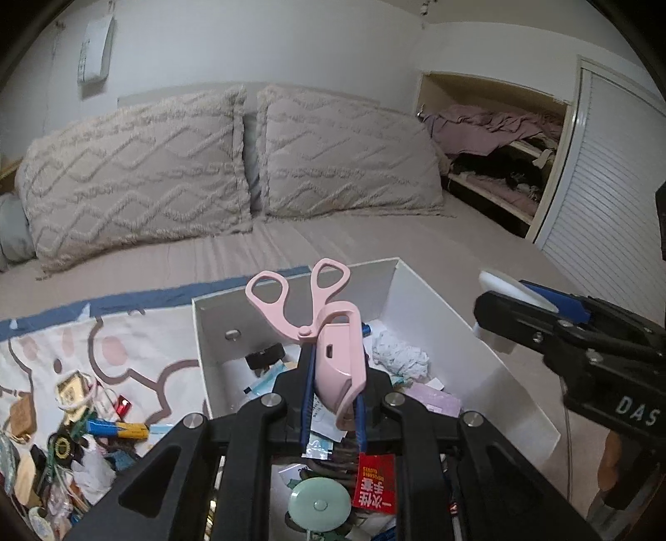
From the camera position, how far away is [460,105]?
904 millimetres

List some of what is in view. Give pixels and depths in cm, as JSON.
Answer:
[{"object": "mint round case", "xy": [319, 503], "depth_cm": 14.2}, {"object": "white box", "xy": [491, 365], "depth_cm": 22.1}, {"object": "patterned sheet", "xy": [137, 328], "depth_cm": 27.8}]

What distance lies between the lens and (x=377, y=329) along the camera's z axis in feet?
1.25

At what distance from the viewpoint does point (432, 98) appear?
40.59 inches

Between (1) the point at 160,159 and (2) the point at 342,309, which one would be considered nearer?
(2) the point at 342,309

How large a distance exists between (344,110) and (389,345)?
674 mm

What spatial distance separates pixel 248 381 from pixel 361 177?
24.56 inches

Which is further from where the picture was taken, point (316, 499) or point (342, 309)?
point (316, 499)

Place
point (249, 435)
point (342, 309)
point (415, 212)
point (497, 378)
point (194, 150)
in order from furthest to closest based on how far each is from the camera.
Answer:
1. point (415, 212)
2. point (194, 150)
3. point (497, 378)
4. point (342, 309)
5. point (249, 435)

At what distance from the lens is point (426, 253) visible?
615 millimetres

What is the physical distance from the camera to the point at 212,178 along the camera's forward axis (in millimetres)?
534

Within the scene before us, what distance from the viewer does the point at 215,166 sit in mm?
528

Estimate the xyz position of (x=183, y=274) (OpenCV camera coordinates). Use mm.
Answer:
(-293, -22, 452)

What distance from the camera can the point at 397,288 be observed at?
0.35m

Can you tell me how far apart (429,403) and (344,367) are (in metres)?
0.22

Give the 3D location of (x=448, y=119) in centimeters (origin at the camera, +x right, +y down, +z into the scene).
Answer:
(55.2, -78.1, 92.3)

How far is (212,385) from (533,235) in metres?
1.06

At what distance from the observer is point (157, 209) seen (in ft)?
1.57
